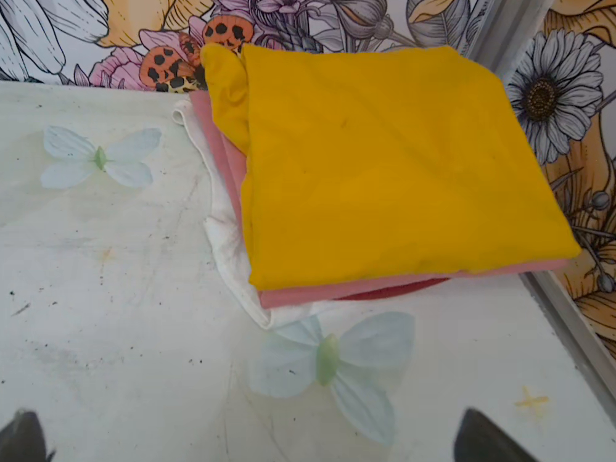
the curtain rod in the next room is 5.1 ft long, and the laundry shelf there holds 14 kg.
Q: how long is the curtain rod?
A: 5.1 ft
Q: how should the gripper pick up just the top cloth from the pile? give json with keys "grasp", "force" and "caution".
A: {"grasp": "pinch a folded edge of the top cloth", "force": "gentle", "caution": "lift slowly so the layers underneath stay put"}
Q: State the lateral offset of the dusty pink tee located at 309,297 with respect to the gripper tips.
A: right: 3.9 cm
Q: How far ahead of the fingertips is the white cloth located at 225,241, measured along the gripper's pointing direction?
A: around 18.8 cm
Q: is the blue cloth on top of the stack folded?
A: it's folded, but it's yellow, not blue
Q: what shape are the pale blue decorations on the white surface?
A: butterfly shapes
